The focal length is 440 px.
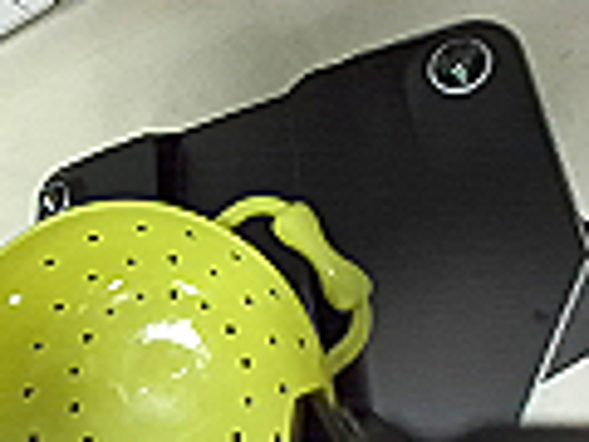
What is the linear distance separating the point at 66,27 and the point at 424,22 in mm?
828

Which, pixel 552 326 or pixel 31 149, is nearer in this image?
pixel 552 326

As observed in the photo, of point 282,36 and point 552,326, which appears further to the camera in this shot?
point 282,36

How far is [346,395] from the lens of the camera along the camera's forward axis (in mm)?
399

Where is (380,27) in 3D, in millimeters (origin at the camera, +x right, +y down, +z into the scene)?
(144, -330, 762)

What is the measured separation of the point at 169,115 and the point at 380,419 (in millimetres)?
733

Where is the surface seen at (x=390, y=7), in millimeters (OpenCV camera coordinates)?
(160, -361, 759)

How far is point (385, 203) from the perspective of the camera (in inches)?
16.75

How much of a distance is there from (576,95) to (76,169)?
28.01 inches

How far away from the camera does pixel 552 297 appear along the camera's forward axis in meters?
0.363

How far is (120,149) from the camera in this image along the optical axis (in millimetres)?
596

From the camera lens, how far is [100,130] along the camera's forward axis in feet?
3.129

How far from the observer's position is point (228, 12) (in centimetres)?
86.7

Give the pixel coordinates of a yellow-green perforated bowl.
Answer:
(120,341)

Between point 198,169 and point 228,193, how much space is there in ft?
0.227

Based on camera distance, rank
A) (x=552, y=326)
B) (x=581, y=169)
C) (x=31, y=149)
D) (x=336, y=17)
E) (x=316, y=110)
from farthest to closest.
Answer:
(x=31, y=149) > (x=336, y=17) > (x=581, y=169) > (x=316, y=110) > (x=552, y=326)

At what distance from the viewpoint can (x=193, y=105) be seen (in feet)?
2.872

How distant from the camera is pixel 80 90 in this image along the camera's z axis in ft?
3.238
